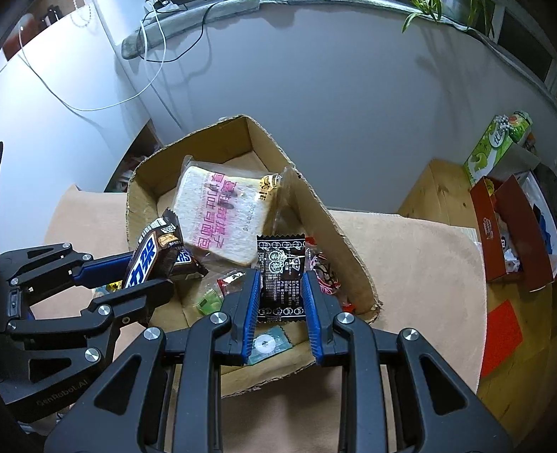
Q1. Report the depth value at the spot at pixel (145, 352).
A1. In this image, the depth of the spot at pixel (145, 352) is roughly 5.5 centimetres.

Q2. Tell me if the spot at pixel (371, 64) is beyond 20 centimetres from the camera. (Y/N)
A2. Y.

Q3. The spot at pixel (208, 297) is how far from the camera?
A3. The range from the camera to the spot at pixel (208, 297) is 20.2 centimetres.

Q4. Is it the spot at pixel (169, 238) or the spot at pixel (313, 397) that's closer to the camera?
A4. Checking the spot at pixel (169, 238) against the spot at pixel (313, 397), the one with less depth is the spot at pixel (169, 238).

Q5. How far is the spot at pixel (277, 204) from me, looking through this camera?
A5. The estimated depth of the spot at pixel (277, 204) from the camera is 19.2 centimetres.

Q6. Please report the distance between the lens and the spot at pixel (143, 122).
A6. The range from the camera to the spot at pixel (143, 122) is 59.2 centimetres.

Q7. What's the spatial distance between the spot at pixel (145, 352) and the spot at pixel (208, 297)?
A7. The vector from the spot at pixel (145, 352) to the spot at pixel (208, 297) has a length of 15.2 centimetres.

